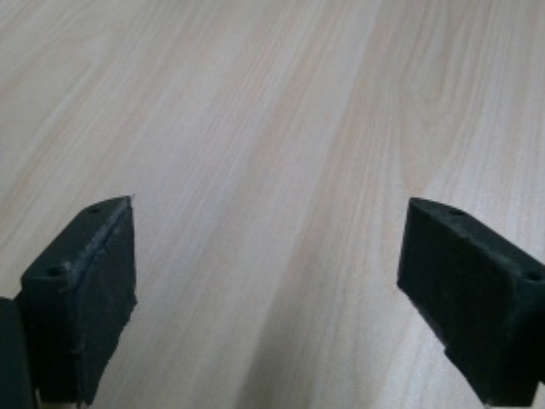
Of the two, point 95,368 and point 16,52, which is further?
point 16,52

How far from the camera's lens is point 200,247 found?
16.1 cm

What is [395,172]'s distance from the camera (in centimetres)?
18.4

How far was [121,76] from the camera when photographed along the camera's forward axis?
20.1cm

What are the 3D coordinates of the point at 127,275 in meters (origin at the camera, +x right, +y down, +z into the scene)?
(-0.032, 0.016, 0.091)

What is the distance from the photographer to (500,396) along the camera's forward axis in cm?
7.8

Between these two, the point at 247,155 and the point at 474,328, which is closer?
the point at 474,328

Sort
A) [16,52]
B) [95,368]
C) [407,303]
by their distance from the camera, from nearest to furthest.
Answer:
[95,368] → [407,303] → [16,52]

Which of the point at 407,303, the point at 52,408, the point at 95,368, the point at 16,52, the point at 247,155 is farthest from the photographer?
the point at 16,52

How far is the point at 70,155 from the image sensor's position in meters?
0.177

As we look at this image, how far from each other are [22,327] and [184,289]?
0.303 feet

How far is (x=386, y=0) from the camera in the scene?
240 mm

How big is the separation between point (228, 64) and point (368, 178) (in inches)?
3.50

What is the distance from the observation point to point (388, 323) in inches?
6.00

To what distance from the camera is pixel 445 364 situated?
5.79 inches

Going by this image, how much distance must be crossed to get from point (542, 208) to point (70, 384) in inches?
7.13

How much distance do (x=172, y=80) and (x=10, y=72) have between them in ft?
0.266

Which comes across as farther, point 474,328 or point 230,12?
point 230,12

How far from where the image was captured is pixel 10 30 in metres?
0.213

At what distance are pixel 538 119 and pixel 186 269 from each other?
0.555ft

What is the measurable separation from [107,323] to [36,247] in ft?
0.316

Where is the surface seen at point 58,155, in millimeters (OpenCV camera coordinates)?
(-93, -21, 177)

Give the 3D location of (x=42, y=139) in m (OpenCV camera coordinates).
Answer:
(-0.102, -0.029, 0.180)
